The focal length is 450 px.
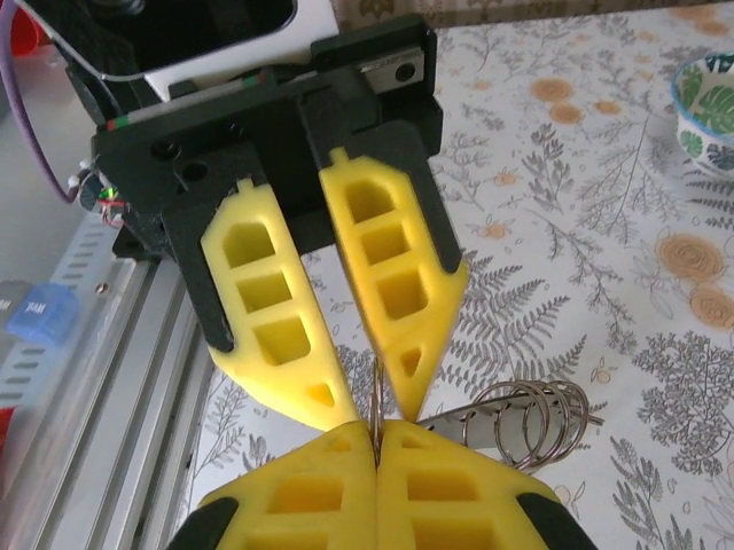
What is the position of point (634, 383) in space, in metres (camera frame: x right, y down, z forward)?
(0.153, 0.063, 0.256)

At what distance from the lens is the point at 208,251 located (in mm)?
104

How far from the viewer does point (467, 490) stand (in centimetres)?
7.1

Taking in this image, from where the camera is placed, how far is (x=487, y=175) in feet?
1.216

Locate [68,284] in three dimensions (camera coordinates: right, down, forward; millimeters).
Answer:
(-238, 8, 349)

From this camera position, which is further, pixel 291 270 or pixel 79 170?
pixel 79 170

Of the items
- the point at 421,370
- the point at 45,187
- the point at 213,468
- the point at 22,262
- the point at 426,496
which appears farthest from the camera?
the point at 45,187

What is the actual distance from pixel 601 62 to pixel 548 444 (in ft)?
1.319

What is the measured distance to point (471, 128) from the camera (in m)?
0.410

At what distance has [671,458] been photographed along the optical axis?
0.231 metres

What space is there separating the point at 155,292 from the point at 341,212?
278 mm

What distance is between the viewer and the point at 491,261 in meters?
0.319

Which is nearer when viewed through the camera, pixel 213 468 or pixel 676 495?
pixel 676 495

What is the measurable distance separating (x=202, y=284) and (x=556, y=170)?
0.338 meters

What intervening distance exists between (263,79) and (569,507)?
237mm

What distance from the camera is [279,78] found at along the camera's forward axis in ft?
0.403

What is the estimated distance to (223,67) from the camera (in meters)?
0.123

